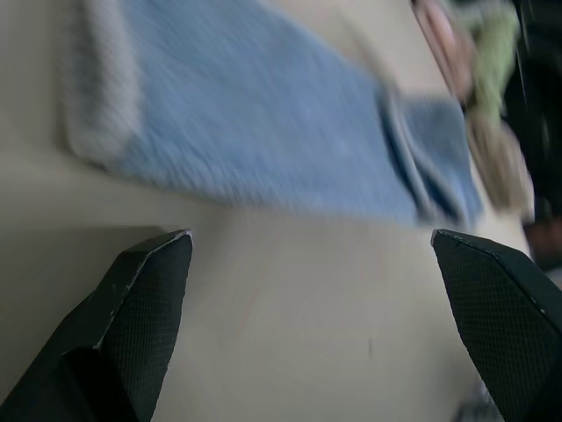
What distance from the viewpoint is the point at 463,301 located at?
85 millimetres

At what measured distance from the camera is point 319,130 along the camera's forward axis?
0.570 feet

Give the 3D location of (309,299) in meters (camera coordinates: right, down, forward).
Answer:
(0.011, 0.034, 0.134)

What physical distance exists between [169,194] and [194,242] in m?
0.016

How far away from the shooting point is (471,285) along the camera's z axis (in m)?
0.081

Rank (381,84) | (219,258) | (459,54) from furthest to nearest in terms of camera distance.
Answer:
(459,54), (381,84), (219,258)

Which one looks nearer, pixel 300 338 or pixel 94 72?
pixel 94 72

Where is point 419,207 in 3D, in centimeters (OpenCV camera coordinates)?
(9.6, -0.3, 24.1)

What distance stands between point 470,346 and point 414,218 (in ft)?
0.543

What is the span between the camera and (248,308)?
0.366 feet

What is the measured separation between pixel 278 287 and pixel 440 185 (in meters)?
0.187

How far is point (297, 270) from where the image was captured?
13.3 cm

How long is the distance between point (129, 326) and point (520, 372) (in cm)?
7.2

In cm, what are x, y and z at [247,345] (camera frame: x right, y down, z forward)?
(-1.0, 4.1, 10.6)

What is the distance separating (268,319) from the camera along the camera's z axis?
11.6cm

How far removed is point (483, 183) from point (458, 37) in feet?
0.804

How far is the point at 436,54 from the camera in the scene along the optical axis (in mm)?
573

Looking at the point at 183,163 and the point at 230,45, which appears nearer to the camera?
the point at 183,163

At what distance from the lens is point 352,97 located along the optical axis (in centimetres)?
22.0

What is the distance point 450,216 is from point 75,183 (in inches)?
10.29

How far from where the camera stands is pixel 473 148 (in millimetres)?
525

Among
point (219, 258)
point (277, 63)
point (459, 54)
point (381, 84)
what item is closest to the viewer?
point (219, 258)

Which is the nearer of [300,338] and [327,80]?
[300,338]
